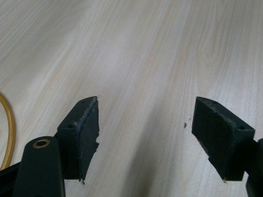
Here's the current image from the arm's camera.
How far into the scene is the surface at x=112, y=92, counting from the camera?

Estimated at 18cm.

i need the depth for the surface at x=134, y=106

Maybe 17cm.

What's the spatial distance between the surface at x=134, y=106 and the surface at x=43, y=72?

I get 11cm.

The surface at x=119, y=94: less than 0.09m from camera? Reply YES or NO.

NO.

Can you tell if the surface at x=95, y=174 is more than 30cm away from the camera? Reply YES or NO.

NO.

